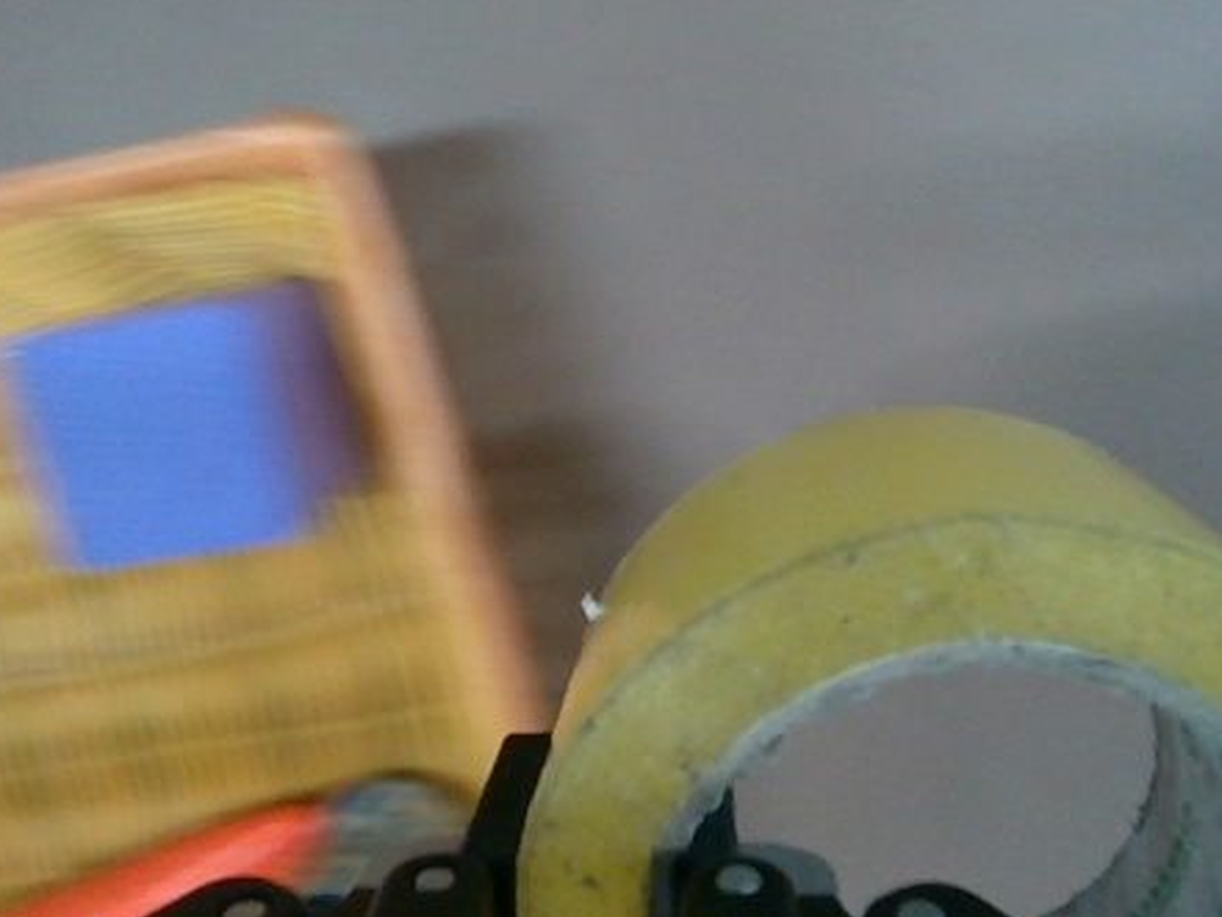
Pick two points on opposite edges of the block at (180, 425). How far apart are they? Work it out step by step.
Physical size ≈ 6.0 cm
Edges: (154, 308), (208, 551)
Size in pixels = √((208 − 154)² + (551 − 308)²) = 249 px
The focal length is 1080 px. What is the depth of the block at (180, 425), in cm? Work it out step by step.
Distance from the camera = focal length × physical size / size in pixels = 1080 × 6.0 / 249 = 26.0 cm
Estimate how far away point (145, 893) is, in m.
0.329
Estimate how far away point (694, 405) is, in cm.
32.0
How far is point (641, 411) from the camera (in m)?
0.321
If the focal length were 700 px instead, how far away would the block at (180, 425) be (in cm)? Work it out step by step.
Distance from the camera = focal length × physical size / size in pixels = 700 × 6.0 / 249 = 16.9 cm
